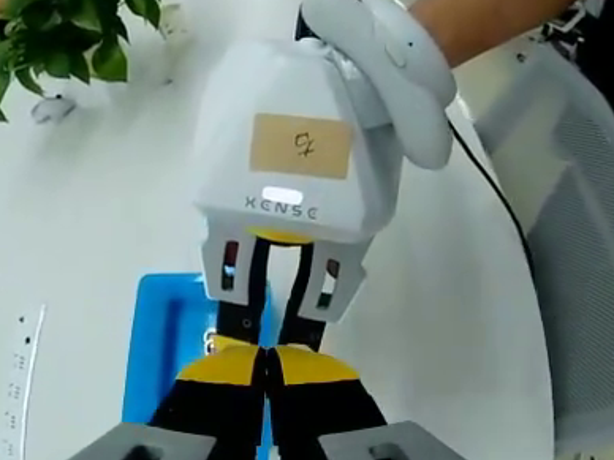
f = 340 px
[request] Are the camera and the point at column 350, row 294 separated by more than 7 centimeters? Yes or no?
[reply] yes
[request] Give the depth of the point at column 32, row 414 relative to the camera.
[reply] 24.4 centimeters
[request] Which has more distance from the camera: the point at column 481, row 419 or the point at column 371, row 33?
[reply] the point at column 481, row 419
[request] For this image, determine the depth of the point at column 8, row 212.
[reply] 39.8 centimeters
